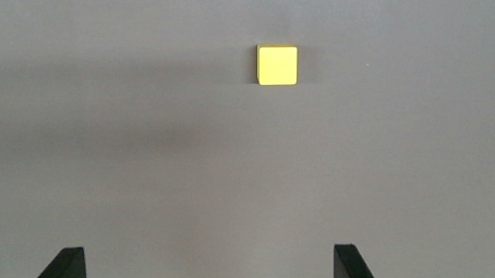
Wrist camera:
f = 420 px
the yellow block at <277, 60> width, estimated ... 2 inches.
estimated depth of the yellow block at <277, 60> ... 22 inches.
